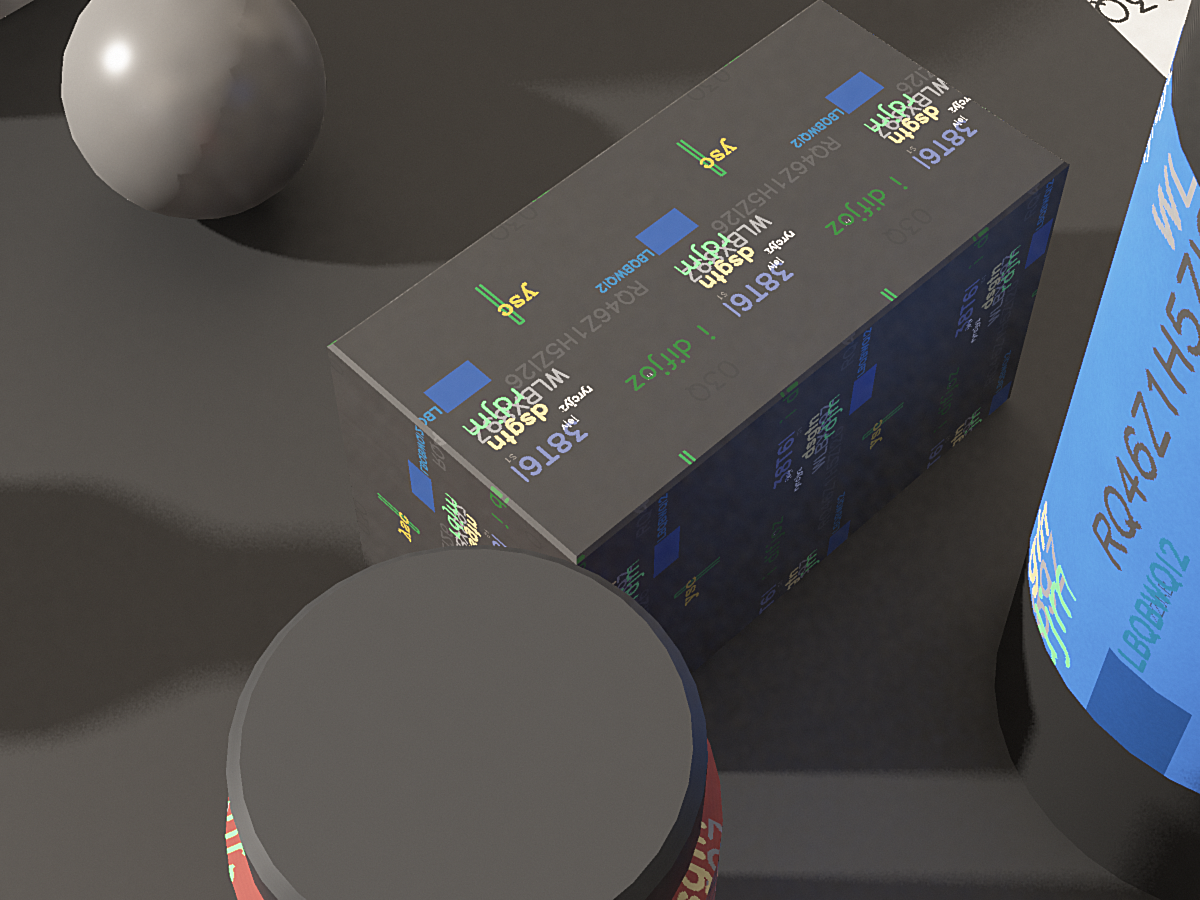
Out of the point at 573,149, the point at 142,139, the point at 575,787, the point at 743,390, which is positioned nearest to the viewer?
the point at 575,787

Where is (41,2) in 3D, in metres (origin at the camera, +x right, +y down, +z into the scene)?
(-0.137, -0.110, 0.513)

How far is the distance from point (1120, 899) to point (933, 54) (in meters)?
0.22

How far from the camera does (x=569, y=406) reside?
0.35 m

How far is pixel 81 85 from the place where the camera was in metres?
0.44

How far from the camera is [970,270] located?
37.9 cm

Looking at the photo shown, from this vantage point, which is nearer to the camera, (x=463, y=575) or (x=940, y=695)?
(x=463, y=575)

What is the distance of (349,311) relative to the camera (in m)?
0.46

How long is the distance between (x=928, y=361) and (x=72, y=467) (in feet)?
0.58

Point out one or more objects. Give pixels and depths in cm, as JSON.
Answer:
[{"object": "ball", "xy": [194, 100], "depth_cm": 42.9}]

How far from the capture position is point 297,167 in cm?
45.5

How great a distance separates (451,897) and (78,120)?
0.24 metres

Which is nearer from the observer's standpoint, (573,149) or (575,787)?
(575,787)

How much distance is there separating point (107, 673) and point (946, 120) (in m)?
0.19

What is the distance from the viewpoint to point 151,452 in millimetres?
433

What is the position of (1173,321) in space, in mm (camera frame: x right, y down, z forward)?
(78, -17, 282)

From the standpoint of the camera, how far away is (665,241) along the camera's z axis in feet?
1.22

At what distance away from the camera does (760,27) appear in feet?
1.67
